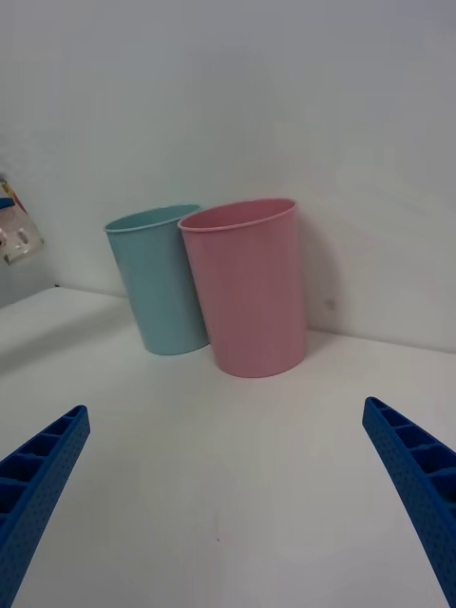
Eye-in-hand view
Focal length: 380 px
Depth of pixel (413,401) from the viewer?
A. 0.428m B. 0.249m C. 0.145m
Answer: A.
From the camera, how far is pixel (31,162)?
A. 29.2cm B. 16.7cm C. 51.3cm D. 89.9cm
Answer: D.
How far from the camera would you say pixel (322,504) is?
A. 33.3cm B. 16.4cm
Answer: A.
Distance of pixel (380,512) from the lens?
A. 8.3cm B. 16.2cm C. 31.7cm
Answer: C.
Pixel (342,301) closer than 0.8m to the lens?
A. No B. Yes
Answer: B.
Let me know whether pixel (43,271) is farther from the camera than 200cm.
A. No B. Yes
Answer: A.
